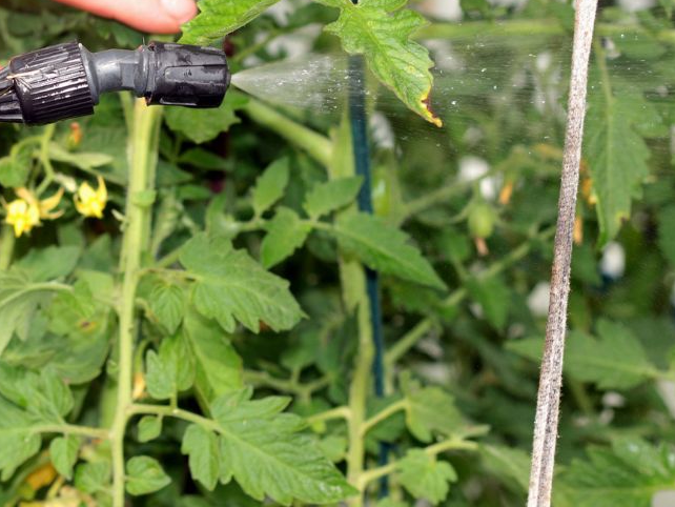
Query: From where this photo was taken, how far away is the ribbed plastic grip at (54, 83)?
Result: Somewhere near 24.8 in.
Query: What depth does the camera see point (107, 74) at?
Result: Its depth is about 25.1 in.
Query: Point (674, 218) — depth?
Result: It's roughly 32.6 in from the lens.
Query: the camera and point (251, 307) more than 40 in apart?
Result: no
Query: If I'm looking through this camera, how far away is point (141, 71)?
Result: The depth is 25.0 in.
Query: Could you tell me how far apart point (251, 307) and the ribbed plastic grip at (54, 83) really are?
Result: My estimate is 5.3 in.
